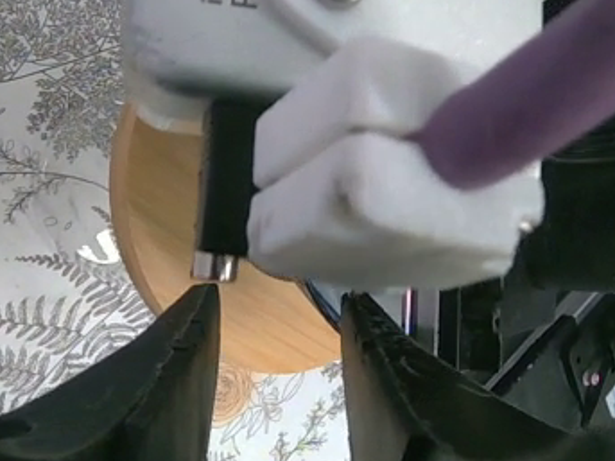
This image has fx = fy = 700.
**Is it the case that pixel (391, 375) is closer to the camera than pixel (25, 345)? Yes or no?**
Yes

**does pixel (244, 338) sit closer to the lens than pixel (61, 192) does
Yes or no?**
Yes

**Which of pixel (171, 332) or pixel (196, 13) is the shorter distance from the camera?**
Pixel (196, 13)

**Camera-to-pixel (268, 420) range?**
Around 40.0 cm

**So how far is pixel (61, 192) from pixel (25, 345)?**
Around 7.1 cm

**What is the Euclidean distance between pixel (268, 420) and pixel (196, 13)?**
Around 35.7 cm

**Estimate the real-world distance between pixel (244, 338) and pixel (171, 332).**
Around 10.1 cm

